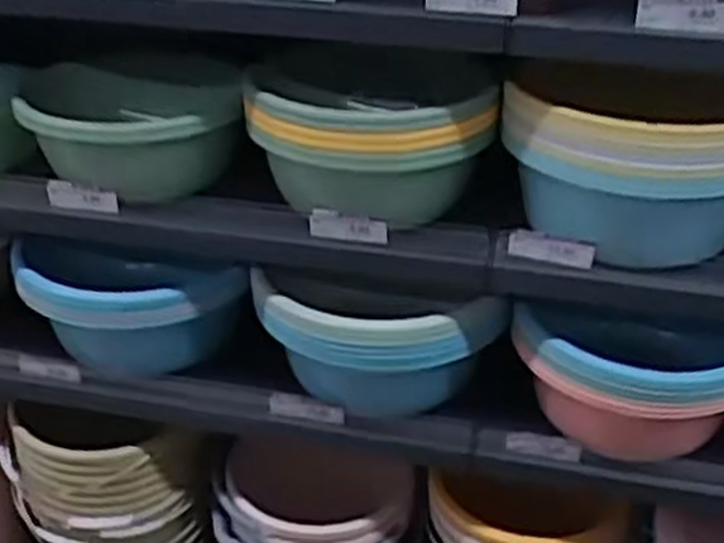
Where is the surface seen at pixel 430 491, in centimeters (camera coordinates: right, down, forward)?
(10.8, 34.9, 150.0)

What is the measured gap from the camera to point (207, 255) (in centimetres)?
140.6

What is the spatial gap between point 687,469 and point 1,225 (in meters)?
1.119

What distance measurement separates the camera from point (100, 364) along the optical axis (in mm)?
1493

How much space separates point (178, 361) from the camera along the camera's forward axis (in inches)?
58.76

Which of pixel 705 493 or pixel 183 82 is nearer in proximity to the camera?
pixel 705 493

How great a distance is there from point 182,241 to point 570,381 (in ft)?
1.931

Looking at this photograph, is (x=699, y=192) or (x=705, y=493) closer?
(x=699, y=192)

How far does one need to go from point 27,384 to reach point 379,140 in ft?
2.576

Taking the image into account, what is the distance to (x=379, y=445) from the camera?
140.3 cm

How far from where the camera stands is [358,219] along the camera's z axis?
1.234 m

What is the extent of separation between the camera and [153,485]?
1.642 meters

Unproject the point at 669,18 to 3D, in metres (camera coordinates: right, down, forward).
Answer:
(0.336, -0.277, 1.029)

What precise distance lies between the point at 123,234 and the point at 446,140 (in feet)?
1.737

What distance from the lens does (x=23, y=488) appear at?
164.8cm

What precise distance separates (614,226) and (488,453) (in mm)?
417

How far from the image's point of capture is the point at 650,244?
1152 millimetres

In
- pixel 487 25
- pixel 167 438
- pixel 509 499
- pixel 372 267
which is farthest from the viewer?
pixel 167 438

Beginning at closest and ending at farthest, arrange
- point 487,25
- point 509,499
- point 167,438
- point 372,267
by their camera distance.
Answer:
point 487,25 → point 372,267 → point 509,499 → point 167,438

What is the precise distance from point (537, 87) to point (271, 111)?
1.123 feet

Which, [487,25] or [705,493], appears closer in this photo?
[487,25]

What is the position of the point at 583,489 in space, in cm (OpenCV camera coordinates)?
(32.4, 31.9, 138.1)

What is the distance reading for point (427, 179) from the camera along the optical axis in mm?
1218
